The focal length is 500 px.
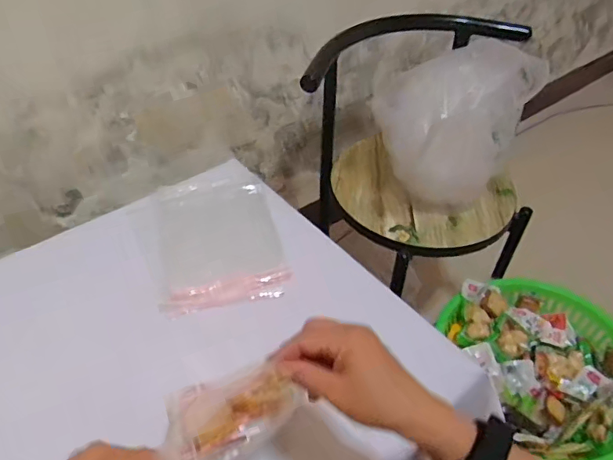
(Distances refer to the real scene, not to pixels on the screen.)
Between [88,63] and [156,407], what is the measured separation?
564 millimetres

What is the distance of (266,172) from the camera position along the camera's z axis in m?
1.207

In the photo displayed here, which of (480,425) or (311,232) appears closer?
(480,425)

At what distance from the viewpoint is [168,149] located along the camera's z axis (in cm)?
103.1

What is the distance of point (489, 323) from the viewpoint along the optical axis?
0.890 metres

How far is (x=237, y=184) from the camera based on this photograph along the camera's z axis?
87.5cm

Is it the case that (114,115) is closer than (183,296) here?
No

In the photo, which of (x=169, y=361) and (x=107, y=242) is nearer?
(x=169, y=361)

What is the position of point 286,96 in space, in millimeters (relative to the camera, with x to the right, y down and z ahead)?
(-43, -299, 1129)

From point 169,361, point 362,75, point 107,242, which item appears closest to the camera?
point 169,361

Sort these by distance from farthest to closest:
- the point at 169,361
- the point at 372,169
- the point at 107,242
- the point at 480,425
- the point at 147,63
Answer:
the point at 372,169
the point at 147,63
the point at 107,242
the point at 169,361
the point at 480,425

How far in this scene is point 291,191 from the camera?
1.307 m

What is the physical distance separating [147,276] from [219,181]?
237 millimetres

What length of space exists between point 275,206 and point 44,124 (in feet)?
1.322

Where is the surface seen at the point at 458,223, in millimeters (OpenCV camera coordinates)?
(283, -12, 913)

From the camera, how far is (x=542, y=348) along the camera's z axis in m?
0.855

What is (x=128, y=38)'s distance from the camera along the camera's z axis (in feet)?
2.795

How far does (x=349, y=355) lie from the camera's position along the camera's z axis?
0.361 metres

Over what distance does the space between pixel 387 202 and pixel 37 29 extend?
2.099 ft

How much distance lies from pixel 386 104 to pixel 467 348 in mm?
448

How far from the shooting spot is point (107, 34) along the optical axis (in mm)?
826

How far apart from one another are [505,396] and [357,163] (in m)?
0.520

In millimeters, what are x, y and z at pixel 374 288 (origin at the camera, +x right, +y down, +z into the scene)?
(102, 88, 735)
